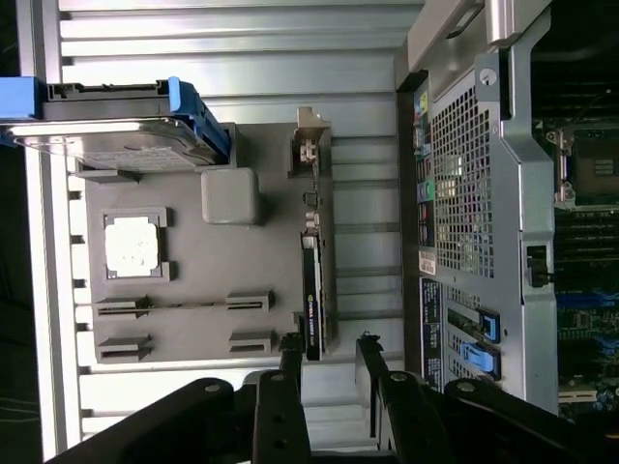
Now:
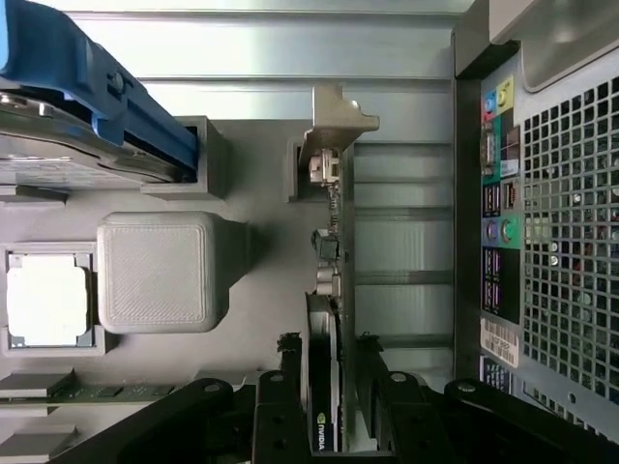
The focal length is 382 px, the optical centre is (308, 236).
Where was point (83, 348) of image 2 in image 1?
[155, 277]
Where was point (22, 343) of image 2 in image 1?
[115, 275]
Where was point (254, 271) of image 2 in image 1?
[266, 225]
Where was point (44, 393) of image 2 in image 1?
[132, 305]
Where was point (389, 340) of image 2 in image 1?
[359, 271]
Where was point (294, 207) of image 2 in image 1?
[291, 181]
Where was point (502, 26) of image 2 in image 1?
[414, 61]
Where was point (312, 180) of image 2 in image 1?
[302, 160]
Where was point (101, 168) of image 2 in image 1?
[181, 154]
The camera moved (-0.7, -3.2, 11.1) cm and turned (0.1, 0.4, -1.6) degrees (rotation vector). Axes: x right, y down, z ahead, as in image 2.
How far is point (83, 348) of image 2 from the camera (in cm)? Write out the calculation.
Match in image 1: (155, 277)
Lens distortion: small
Without the rotation = (155, 277) rotated by (-0.1, -0.4, 1.6) degrees = (151, 273)
Shift in y = 273 - 348 = -75 px
Pixels from centre = 273 - 236 = 37 px
Depth = (focal length × move down - pixels from centre × move ahead) / shift = (382 × (-3.2) - 37 × 11.1) / (-75) = (-1222.4 - 410.7) / (-75) = -1633.1 / (-75) = 21.8 cm
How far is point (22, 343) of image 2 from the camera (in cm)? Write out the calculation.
Match in image 1: (115, 275)
Lens distortion: small
Without the rotation = (115, 275) rotated by (-0.1, -0.4, 1.6) degrees = (111, 270)
Shift in x = 111 - 22 = 89 px
Pixels from centre = 111 - 308 = -197 px
Depth = (focal length × move right - pixels from centre × move ahead) / shift = (382 × (-0.7) - (-197) × 11.1) / 89 = (-267.4 - (-2186.7)) / 89 = 1919.3 / 89 = 21.6 cm
